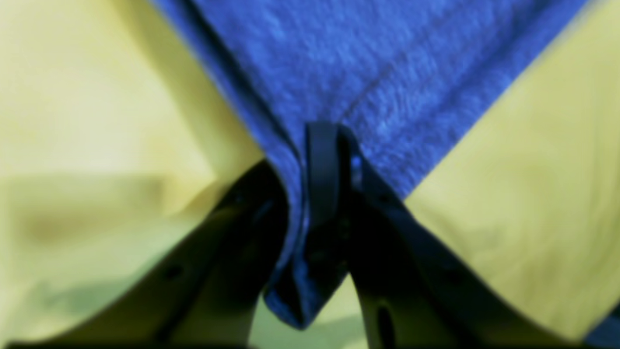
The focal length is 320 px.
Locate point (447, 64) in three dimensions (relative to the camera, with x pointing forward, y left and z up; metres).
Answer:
(0.128, -0.057, 0.045)

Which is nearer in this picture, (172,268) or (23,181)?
(172,268)

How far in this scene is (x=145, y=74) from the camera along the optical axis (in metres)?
0.096

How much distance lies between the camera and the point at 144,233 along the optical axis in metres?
0.109

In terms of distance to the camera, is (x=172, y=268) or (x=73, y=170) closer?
(x=172, y=268)

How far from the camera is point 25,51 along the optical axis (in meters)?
0.086

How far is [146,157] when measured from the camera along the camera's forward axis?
0.102 m

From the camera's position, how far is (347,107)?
0.117 meters

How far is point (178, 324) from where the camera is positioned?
5.4 centimetres

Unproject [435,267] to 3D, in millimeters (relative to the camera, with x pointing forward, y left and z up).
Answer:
(65, -26, -19)

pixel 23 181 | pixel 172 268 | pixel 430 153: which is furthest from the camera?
pixel 430 153

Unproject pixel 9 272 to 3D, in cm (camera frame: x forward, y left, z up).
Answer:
(10.0, 9.3, -3.0)

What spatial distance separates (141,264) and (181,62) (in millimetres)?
69

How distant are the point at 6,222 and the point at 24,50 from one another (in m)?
0.050

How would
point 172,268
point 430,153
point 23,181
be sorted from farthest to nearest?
point 430,153 → point 23,181 → point 172,268

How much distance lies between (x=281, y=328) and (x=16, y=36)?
0.135 meters

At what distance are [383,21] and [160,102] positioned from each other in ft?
0.271

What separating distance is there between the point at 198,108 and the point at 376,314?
0.081 meters

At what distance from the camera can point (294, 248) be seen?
3.98 inches

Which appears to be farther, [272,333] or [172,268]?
[272,333]

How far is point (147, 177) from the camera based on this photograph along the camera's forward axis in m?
0.104

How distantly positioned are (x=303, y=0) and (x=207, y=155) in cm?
6.0

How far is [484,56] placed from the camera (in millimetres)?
133
